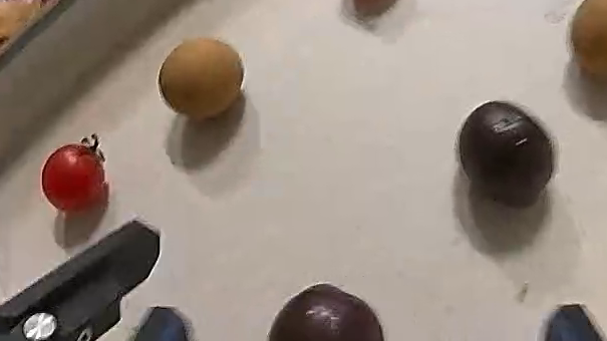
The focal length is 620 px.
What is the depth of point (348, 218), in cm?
17.5
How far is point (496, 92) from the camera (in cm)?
18.4
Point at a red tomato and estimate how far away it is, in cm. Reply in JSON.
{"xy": [75, 174], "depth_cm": 18.1}
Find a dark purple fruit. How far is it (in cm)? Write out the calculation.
Location: (326, 336)
Edges: (270, 329), (382, 340)
Size in pixels = √((382 − 270)² + (340 − 329)²) = 113 px
Physical size ≈ 2.7 cm
Depth = focal length × physical size ÷ size in pixels = 620 × 2.7 ÷ 113 = 14.8 cm
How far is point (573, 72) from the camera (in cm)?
18.2
